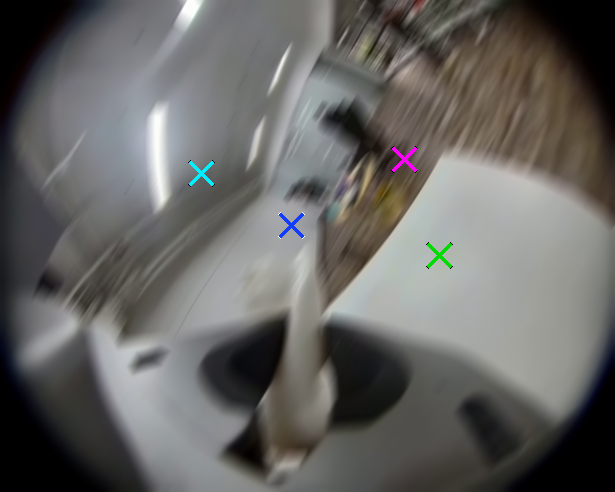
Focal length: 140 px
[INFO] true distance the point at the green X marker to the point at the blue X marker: 4.35 m
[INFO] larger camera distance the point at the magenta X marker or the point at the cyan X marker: The point at the cyan X marker
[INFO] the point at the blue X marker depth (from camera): 4.51 m
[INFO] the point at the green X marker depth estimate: 0.27 m
